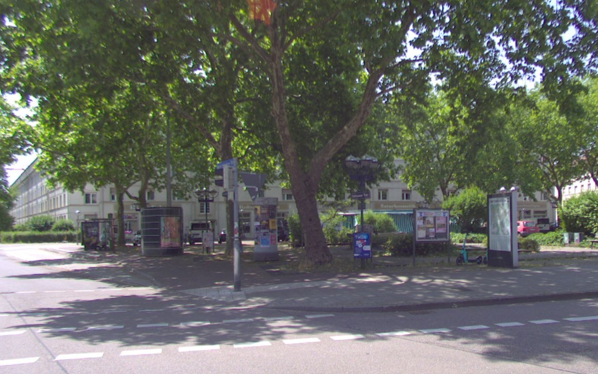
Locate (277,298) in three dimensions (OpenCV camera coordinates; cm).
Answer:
(-48, 251, 1127)

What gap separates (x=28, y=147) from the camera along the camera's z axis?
3489 cm

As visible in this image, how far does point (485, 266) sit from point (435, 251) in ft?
15.4

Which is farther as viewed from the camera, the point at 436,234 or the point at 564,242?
the point at 564,242

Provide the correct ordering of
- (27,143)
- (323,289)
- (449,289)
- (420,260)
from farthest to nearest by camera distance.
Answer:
(27,143) → (420,260) → (323,289) → (449,289)

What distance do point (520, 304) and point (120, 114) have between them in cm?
2598

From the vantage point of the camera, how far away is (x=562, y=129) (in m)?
48.0

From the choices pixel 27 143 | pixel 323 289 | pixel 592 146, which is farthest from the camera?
pixel 592 146

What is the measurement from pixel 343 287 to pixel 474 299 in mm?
3511

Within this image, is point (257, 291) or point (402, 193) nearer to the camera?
point (257, 291)

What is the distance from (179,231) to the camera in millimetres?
28959

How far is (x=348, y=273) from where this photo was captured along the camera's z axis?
1578cm

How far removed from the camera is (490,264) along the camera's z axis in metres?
15.6

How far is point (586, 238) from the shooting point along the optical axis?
25.2 m

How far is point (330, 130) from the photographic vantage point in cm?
2676

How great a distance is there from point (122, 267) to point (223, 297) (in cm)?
1441

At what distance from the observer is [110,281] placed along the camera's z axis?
17.8 m

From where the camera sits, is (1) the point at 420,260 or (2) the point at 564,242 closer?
(1) the point at 420,260

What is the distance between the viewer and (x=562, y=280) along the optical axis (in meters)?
11.8

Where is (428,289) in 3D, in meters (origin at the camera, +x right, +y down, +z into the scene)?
(3.06, 2.36, 11.10)

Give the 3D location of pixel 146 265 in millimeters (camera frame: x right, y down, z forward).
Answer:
(-7051, 3615, 23585)

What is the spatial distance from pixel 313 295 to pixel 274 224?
35.7ft

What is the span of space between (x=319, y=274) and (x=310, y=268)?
5.43 ft
